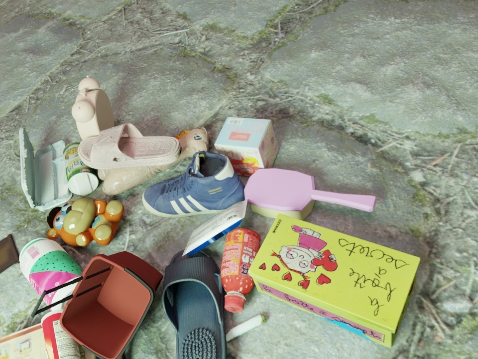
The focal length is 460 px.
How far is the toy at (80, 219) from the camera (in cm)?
94.1
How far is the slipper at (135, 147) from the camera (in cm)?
96.6
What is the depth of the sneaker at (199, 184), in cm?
89.0
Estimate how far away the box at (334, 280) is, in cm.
69.6
